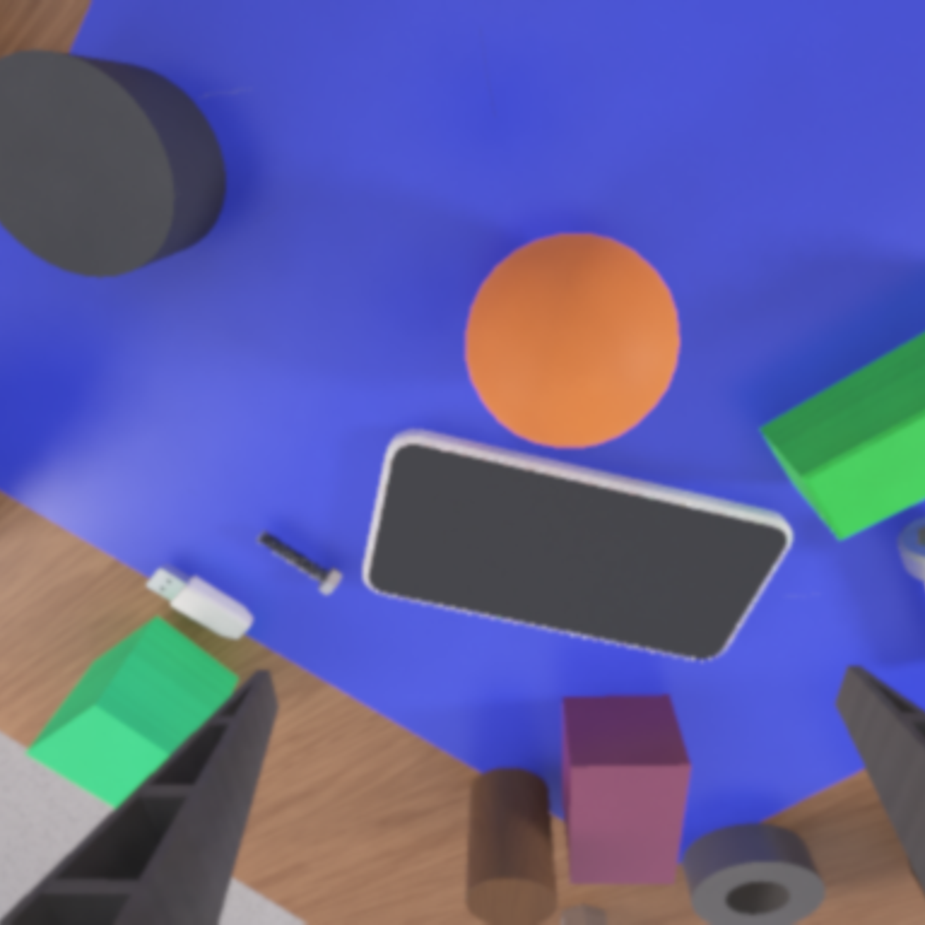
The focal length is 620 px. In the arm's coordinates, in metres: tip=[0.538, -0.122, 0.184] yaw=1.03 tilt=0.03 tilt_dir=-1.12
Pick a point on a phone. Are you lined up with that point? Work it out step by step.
Phone: pixel (567, 548)
Spot straight below the gripper: (525, 423)
Gap right in the image ~ 0.015 m
Gap up in the image ~ -0.046 m
Image right, in the arm's axes = (cos(yaw), sin(yaw)) = (cos(1.03), sin(1.03)) = (0.515, 0.857)
Image up, in the arm's axes = (-sin(yaw), cos(yaw)) = (-0.857, 0.515)
Move = gap right * image right + gap up * image up = 0.015 * (0.515, 0.857) + (-0.046) * (-0.857, 0.515) = (0.047, -0.011) m
Target = tip + move = (0.538, -0.122) + (0.047, -0.011) = (0.585, -0.133) m
Distance to move = sqrt(0.047**2 + (-0.011)**2) = 0.048 m
Lined up (within 0.02 m)? 0.048 >= 0.02, so no
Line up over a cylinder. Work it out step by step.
Cylinder: pixel (92, 160)
Spot straight below the gripper: (525, 423)
Gap right in the image ~ -0.104 m
Gap up in the image ~ 0.088 m
Image right, in the arm's axes = (cos(yaw), sin(yaw)) = (cos(1.03), sin(1.03)) = (0.515, 0.857)
Image up, in the arm's axes = (-sin(yaw), cos(yaw)) = (-0.857, 0.515)
Move = gap right * image right + gap up * image up = -0.104 * (0.515, 0.857) + 0.088 * (-0.857, 0.515) = (-0.129, -0.044) m
Target = tip + move = (0.538, -0.122) + (-0.129, -0.044) = (0.409, -0.166) m
Distance to move = sqrt((-0.129)**2 + (-0.044)**2) = 0.136 m
Lined up already (within 0.02 m)? 0.136 >= 0.02, so no
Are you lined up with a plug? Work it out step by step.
Plug: pixel (201, 601)
Spot straight below the gripper: (525, 423)
Gap right in the image ~ -0.129 m
Gap up in the image ~ -0.071 m
Image right, in the arm's axes = (cos(yaw), sin(yaw)) = (cos(1.03), sin(1.03)) = (0.515, 0.857)
Image up, in the arm's axes = (-sin(yaw), cos(yaw)) = (-0.857, 0.515)
Move = gap right * image right + gap up * image up = -0.129 * (0.515, 0.857) + (-0.071) * (-0.857, 0.515) = (-0.006, -0.147) m
Target = tip + move = (0.538, -0.122) + (-0.006, -0.147) = (0.532, -0.269) m
Distance to move = sqrt((-0.006)**2 + (-0.147)**2) = 0.147 m
Lined up (within 0.02 m)? 0.147 >= 0.02, so no
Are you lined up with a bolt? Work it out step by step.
Bolt: pixel (302, 562)
Spot straight below the gripper: (525, 423)
Gap right in the image ~ -0.086 m
Gap up in the image ~ -0.054 m
Image right, in the arm's axes = (cos(yaw), sin(yaw)) = (cos(1.03), sin(1.03)) = (0.515, 0.857)
Image up, in the arm's axes = (-sin(yaw), cos(yaw)) = (-0.857, 0.515)
Move = gap right * image right + gap up * image up = -0.086 * (0.515, 0.857) + (-0.054) * (-0.857, 0.515) = (0.002, -0.102) m
Target = tip + move = (0.538, -0.122) + (0.002, -0.102) = (0.540, -0.224) m
Distance to move = sqrt(0.002**2 + (-0.102)**2) = 0.102 m
Lined up (within 0.02 m)? 0.102 >= 0.02, so no
